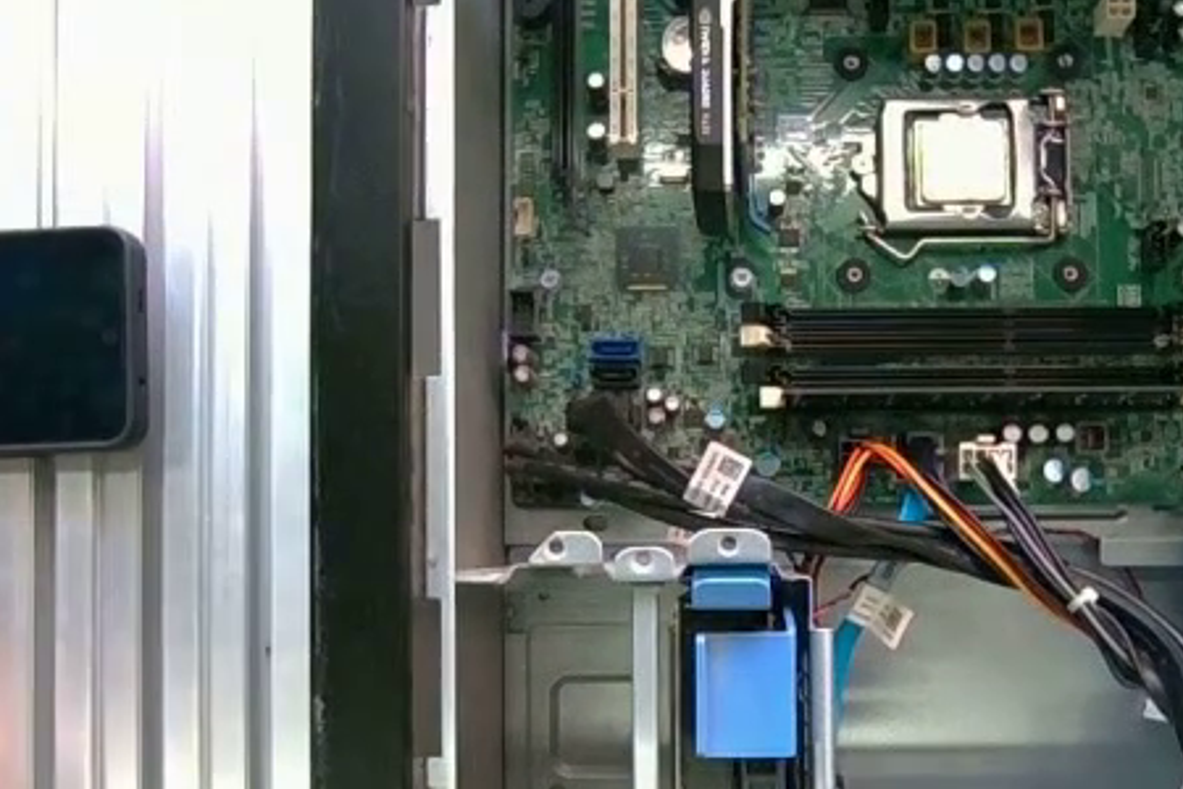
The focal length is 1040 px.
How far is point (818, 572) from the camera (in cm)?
31.0
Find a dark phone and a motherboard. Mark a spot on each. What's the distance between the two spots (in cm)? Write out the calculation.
Dark phone: pixel (19, 343), depth: about 36.4 cm
Motherboard: pixel (860, 151), depth: about 35.9 cm
Offset in the image plane: about 30.4 cm
Depth offset = 36.4 - 35.9 = 0.5 cm
Distance = sqrt(offset in the image plane^2 + depth offset^2) = sqrt(30.4^2 + 0.5^2) = 30.4 cm
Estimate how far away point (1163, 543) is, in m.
0.363
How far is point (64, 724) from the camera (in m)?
0.374
